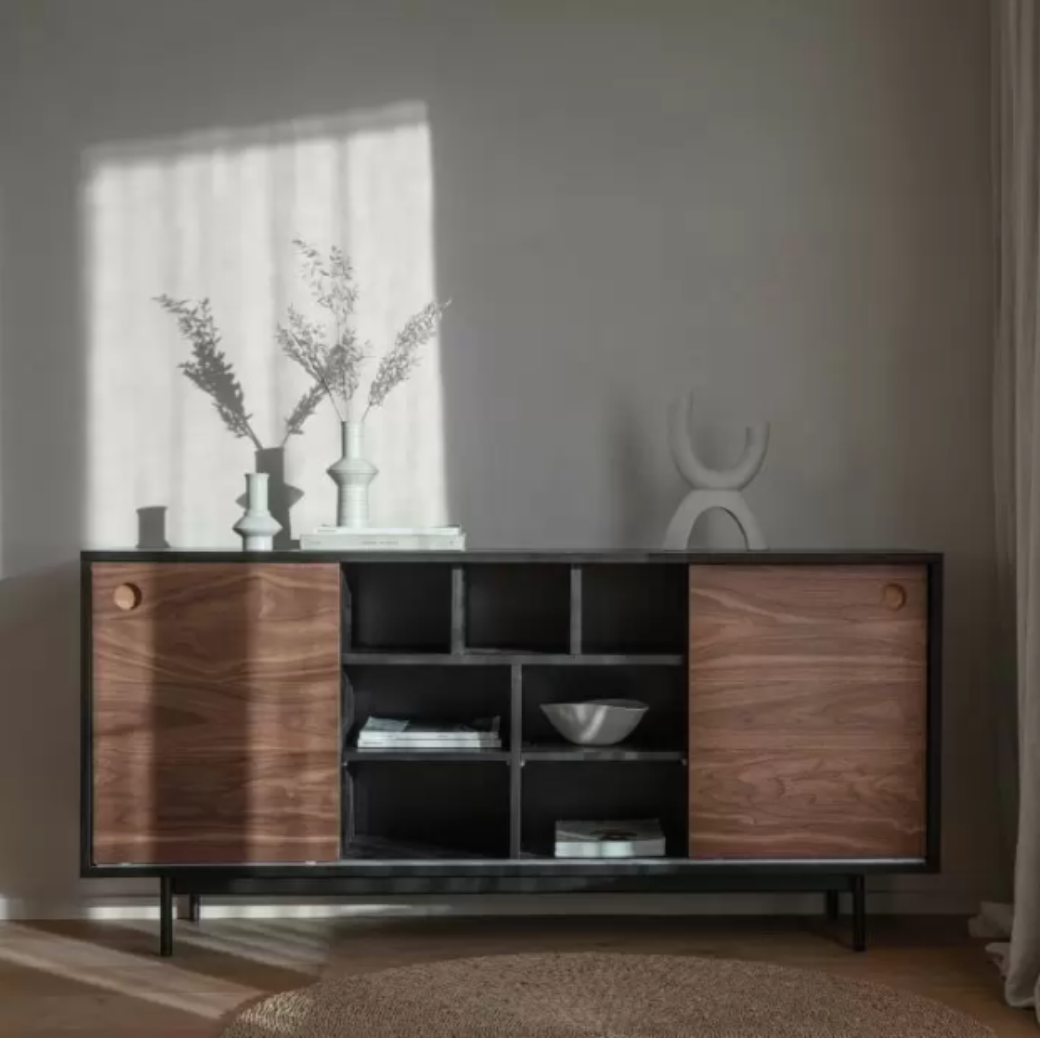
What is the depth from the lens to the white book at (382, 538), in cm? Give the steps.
Edge pixels: (300, 538), (465, 538)
True size parallel to the image plane ≈ 33.5 cm
Size in pixels = 465 − 300 = 165 px
Focal length ≈ 1340 px
Distance from the camera = focal length × true size ÷ size in pixels = 1340 × 33.5 ÷ 165 = 272.1 cm
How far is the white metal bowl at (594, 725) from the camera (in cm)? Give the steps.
Edge pixels: (540, 709), (648, 709)
True size parallel to the image plane ≈ 21.9 cm
Size in pixels = 648 − 540 = 108 px
Distance from the camera = focal length × true size ÷ size in pixels = 1340 × 21.9 ÷ 108 = 271.7 cm
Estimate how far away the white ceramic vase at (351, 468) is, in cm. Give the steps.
Edge pixels: (360, 421), (341, 528)
True size parallel to the image plane ≈ 23.3 cm
Size in pixels = √((360 − 341)² + (528 − 421)²) = 109 px
Distance from the camera = focal length × true size ÷ size in pixels = 1340 × 23.3 ÷ 109 = 286.4 cm
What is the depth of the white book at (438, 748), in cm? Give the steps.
Edge pixels: (358, 752), (501, 747)
True size parallel to the image plane ≈ 29.0 cm
Size in pixels = √((501 − 358)² + (752 − 747)²) = 143 px
Distance from the camera = focal length × true size ÷ size in pixels = 1340 × 29.0 ÷ 143 = 271.7 cm
